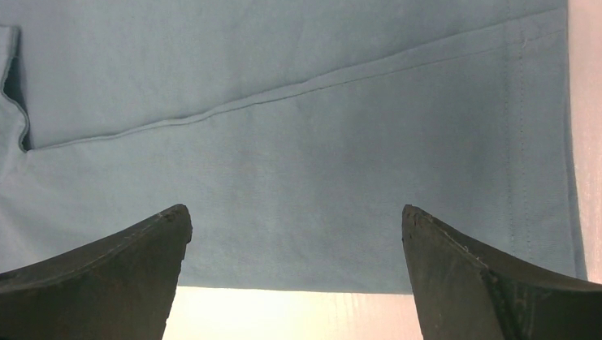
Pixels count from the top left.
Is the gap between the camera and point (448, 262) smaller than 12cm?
yes
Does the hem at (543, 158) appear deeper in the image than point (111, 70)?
no
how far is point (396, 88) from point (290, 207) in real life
9.4cm or so.
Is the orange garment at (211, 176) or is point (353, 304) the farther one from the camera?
I'd need a view that shows the orange garment, and this one doesn't.
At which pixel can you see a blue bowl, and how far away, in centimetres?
I don't see any blue bowl in this image.
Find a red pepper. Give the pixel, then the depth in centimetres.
I can't tell, because I don't see any red pepper.
